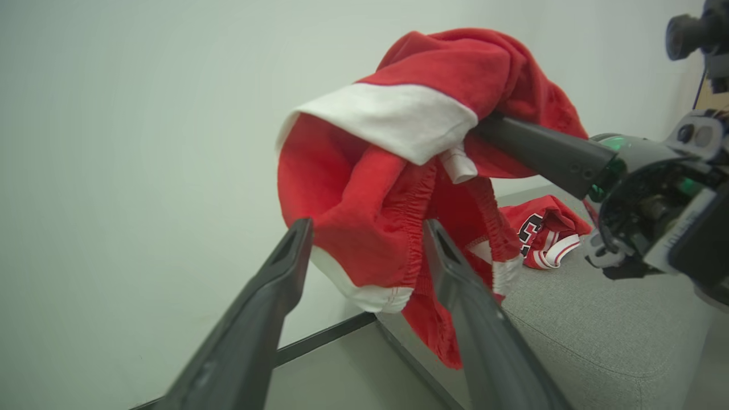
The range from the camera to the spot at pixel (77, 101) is 0.357 m.
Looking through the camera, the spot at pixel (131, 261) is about 0.459 m away.
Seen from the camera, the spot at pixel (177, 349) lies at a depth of 0.556 m.
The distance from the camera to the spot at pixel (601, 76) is 1.049 m.
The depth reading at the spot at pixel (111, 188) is 0.412 m.
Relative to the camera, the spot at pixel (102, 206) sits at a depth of 0.413 m.
